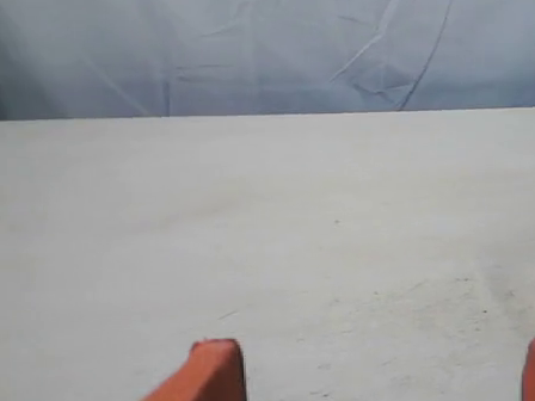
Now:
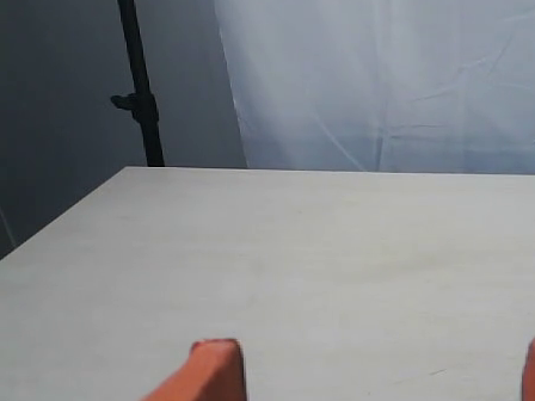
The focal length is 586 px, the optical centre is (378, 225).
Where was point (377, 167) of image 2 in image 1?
[167, 112]
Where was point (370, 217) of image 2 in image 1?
[156, 166]
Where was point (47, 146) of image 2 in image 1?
out of view
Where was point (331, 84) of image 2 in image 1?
[99, 19]
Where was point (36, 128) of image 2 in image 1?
out of view
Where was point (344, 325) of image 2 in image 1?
[125, 282]
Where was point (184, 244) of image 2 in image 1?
out of view
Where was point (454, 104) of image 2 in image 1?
[242, 42]
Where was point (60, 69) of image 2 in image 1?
out of view
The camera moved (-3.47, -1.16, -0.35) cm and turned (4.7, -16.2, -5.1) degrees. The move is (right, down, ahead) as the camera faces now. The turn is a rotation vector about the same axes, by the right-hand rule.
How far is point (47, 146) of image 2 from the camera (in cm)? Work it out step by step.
In image 1: out of view, so can't triangulate
Depth ≈ 103.9 cm
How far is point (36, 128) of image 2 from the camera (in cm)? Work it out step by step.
In image 1: out of view, so can't triangulate
Depth ≈ 102.6 cm
